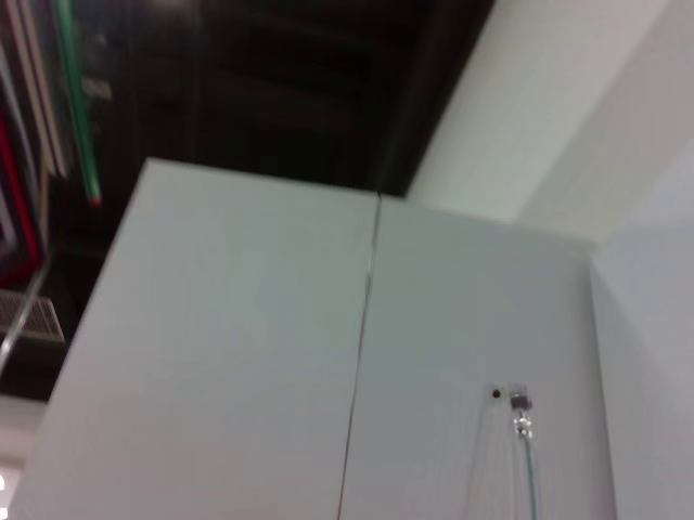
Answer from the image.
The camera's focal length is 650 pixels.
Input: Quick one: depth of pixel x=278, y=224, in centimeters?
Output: 109.6 cm
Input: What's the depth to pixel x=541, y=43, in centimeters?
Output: 243.3 cm
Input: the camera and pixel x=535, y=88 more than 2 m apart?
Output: Yes
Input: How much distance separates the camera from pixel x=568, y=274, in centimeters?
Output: 115.6 cm
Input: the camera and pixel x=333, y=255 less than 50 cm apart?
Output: No
